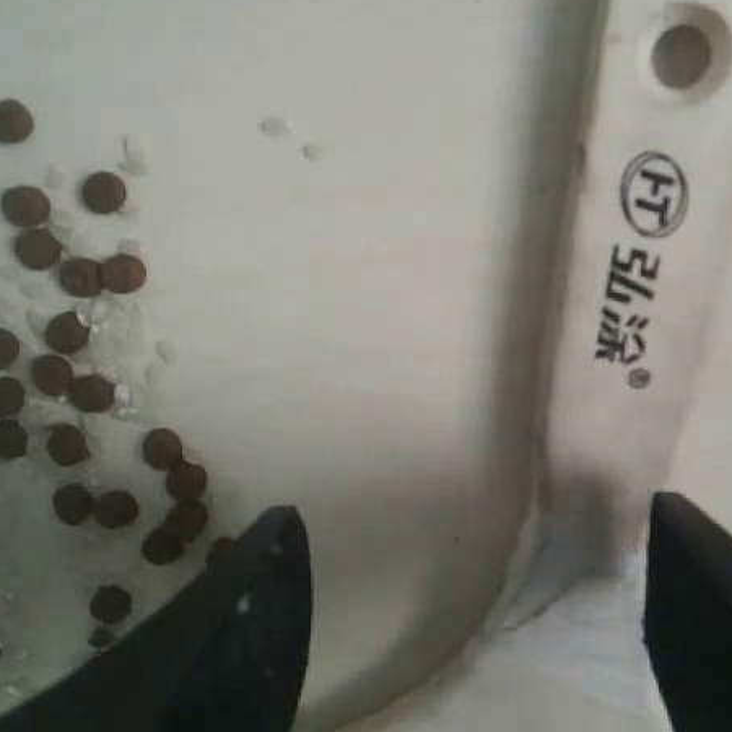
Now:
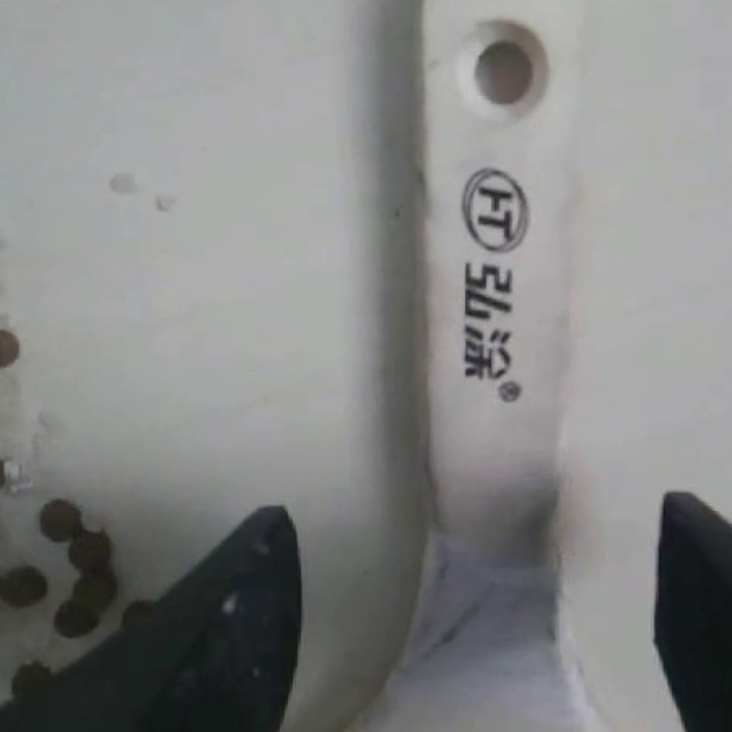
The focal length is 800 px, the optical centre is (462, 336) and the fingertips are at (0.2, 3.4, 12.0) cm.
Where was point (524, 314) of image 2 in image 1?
[666, 303]
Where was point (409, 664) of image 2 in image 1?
[491, 632]
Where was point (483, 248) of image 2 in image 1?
[635, 231]
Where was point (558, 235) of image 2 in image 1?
[715, 226]
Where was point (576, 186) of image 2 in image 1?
out of view
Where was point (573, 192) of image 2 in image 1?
out of view
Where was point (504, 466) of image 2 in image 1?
[619, 452]
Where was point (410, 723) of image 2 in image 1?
[484, 687]
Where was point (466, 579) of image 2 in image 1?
[562, 559]
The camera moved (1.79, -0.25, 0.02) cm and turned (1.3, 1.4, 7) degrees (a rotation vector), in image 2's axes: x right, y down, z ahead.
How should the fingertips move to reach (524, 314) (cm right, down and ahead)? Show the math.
Match in image 1: (666, 303)
Lens distortion: small
Corrected for the turn = (666, 303) rotated by (-1.3, -1.4, -7) degrees = (641, 298)
Shift in x = 641 - 524 = 117 px
Pixels from centre = 641 - 462 = 179 px
Depth = (focal length * move right - pixels from centre * move ahead) / shift = (800 * 1.79 - 179 * 0.02) / 117 = (1432 - 3.58) / 117 = 1428.42 / 117 = 12.2 cm
Right of the camera = (x - centre x) * depth / focal length = (524 - 462) * 12.2 / 800 = 0.9 cm
Down from the camera = (y - centre y) * depth / focal length = (314 - 336) * 12.2 / 800 = -0.3 cm
Offset = (right, down, depth) - fingertips = (0.9, -0.3, 12.2) - (0.2, 3.4, 12.0) = (0.7, -3.7, 0.2) cm
If I closed now, would that point be between the fingertips? no
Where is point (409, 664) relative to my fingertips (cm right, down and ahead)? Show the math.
Match in image 1: (491, 632)
Lens distortion: small
Corrected for the turn = (491, 632) rotated by (-1.3, -1.4, -7) degrees = (509, 648)
Shift in x = 509 - 409 = 100 px
Pixels from centre = 509 - 462 = 47 px
Depth = (focal length * move right - pixels from centre * move ahead) / shift = (800 * 1.79 - 47 * 0.02) / 100 = (1432 - 0.94) / 100 = 1431.06 / 100 = 14.3 cm
Right of the camera = (x - centre x) * depth / focal length = (409 - 462) * 14.3 / 800 = -0.9 cm
Down from the camera = (y - centre y) * depth / focal length = (664 - 336) * 14.3 / 800 = 5.9 cm
Offset = (right, down, depth) - fingertips = (-0.9, 5.9, 14.3) - (0.2, 3.4, 12.0) = (-1.1, 2.5, 2.3) cm
If I closed now, would that point be between the fingertips? no
